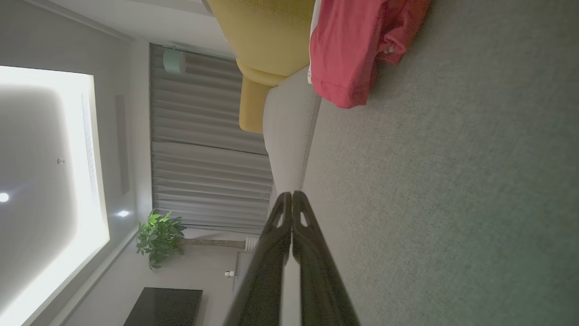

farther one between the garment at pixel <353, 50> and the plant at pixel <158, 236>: the plant
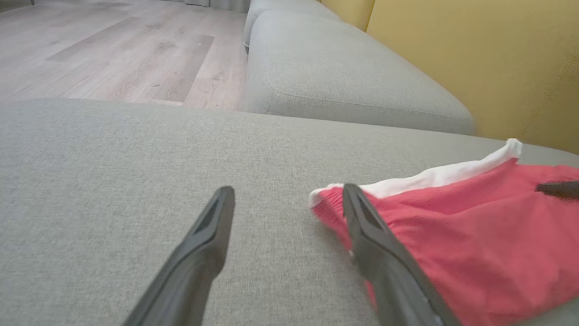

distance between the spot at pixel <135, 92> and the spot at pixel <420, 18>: 1.2 meters
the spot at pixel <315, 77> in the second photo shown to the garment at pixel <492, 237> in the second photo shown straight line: 0.5 meters
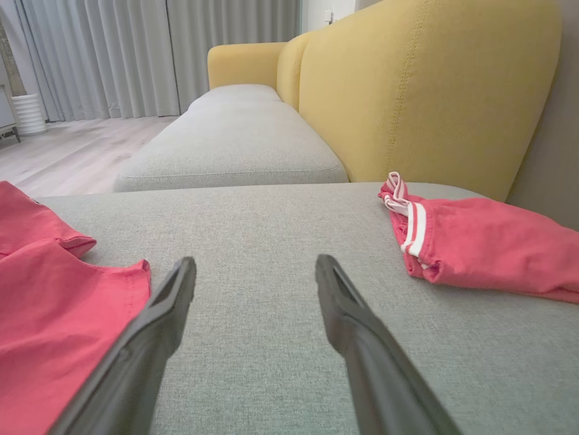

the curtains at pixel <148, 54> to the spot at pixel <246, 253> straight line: 3.9 meters
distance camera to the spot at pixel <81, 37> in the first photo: 2.3 meters
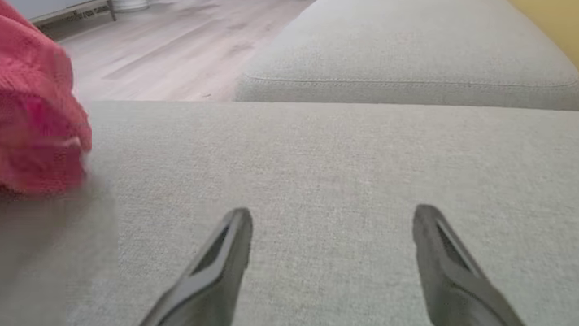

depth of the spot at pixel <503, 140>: 0.3 meters
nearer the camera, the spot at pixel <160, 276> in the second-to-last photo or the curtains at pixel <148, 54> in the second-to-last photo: the spot at pixel <160, 276> in the second-to-last photo
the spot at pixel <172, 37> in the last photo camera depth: 2.5 meters
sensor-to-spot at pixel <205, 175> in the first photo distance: 4.0 meters
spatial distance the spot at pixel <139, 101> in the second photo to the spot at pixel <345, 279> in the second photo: 1.2 meters
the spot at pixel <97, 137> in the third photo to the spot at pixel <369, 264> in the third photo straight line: 3.0 meters
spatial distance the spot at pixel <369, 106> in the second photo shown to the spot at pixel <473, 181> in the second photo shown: 0.4 meters
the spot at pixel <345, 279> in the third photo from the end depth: 0.2 meters
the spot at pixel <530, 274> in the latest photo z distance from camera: 0.2 meters
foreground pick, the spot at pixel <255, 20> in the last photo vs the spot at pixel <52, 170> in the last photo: the spot at pixel <52, 170> in the last photo
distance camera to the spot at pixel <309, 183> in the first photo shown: 0.4 meters
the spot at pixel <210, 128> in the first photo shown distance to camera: 3.8 meters
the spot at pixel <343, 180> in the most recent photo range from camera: 0.3 meters
